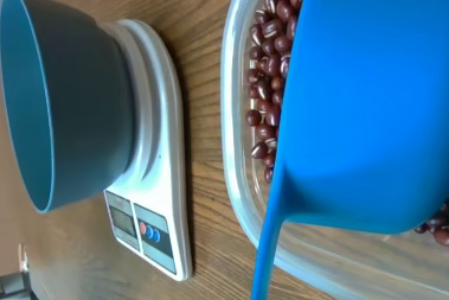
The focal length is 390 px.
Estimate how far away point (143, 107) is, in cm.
28.9
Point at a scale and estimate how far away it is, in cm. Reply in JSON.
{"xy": [145, 197], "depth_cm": 34.4}
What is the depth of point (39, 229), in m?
0.834
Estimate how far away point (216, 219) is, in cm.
30.5
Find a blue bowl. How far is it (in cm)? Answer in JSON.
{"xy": [66, 83], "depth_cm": 24.1}
